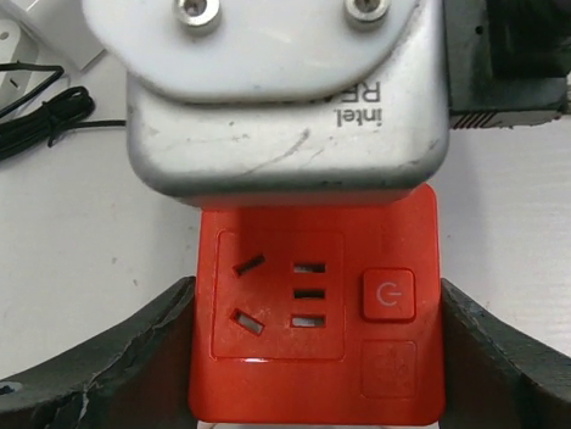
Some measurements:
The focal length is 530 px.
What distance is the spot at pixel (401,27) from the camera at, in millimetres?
65 mm or so.
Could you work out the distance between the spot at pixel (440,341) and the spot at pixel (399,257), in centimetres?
~2.1 cm
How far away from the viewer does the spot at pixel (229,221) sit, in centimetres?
Roughly 12.8 cm from the viewpoint.
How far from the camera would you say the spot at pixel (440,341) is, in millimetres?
It's about 118 mm away.
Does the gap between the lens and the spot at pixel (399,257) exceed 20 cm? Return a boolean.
false
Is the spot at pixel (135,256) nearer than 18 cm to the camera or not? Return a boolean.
false
